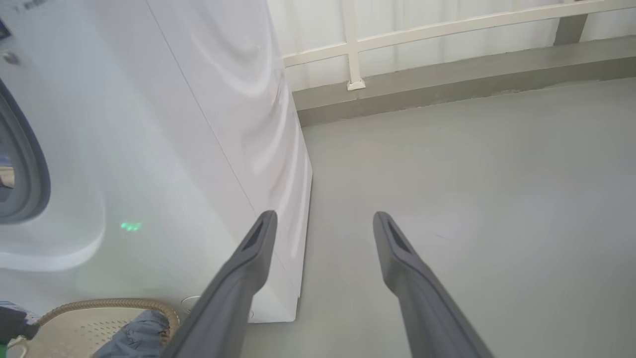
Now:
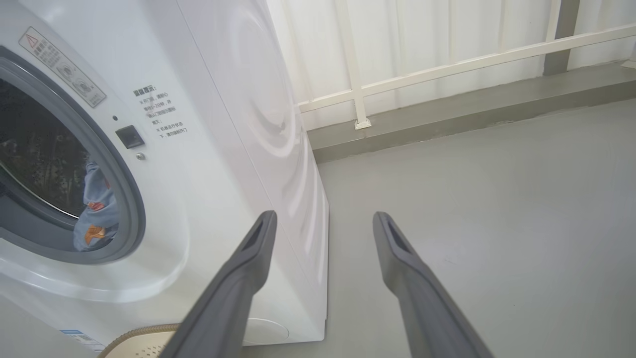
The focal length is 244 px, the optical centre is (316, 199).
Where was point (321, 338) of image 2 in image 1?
[291, 318]
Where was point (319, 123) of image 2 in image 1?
[308, 83]
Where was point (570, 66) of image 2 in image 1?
[583, 38]
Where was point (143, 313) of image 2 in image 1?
[74, 286]
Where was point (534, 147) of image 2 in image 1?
[541, 119]
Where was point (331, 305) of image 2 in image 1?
[307, 282]
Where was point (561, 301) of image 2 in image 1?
[568, 287]
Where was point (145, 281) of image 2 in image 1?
[68, 247]
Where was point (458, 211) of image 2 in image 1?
[456, 182]
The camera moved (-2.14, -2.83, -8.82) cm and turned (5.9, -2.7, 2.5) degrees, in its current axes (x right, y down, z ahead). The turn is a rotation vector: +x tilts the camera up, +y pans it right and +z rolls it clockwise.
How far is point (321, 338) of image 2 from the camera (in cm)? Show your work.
Same point in image 1: (291, 318)
Lens distortion: small
Without the rotation = (291, 318) rotated by (-5.9, 2.7, -2.5) degrees = (308, 351)
Parallax in x = 308 - 321 = -13 px
Pixels from centre = 308 - 316 = -8 px
Depth = (focal length * move right - pixels from centre * move ahead) / parallax = (244 * (-2.14) - (-8) * (-8.82)) / (-13) = (-522.16 - 70.56) / (-13) = -592.72 / (-13) = 45.6 cm
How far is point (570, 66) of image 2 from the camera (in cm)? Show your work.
Same point in image 1: (583, 38)
Lens distortion: too large to triangulate
Depth by eye ≈ 105.2 cm
